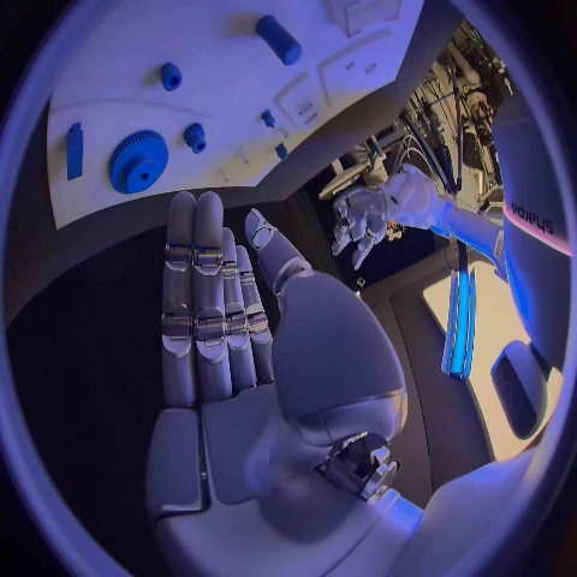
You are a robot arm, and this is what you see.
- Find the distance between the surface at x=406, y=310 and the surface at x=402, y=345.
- 20.1 inches
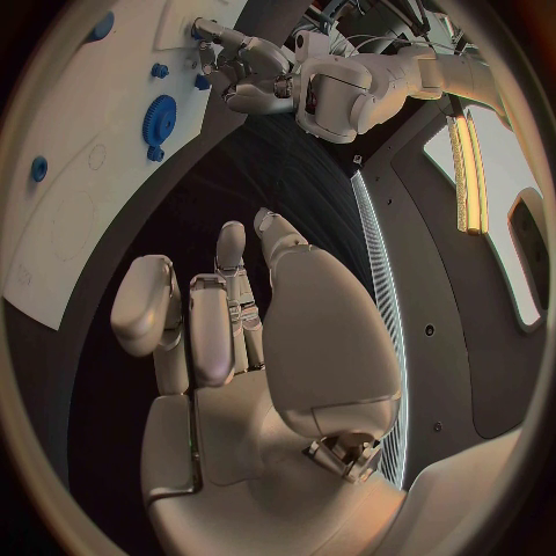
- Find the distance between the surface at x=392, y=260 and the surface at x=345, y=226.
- 23.9 inches
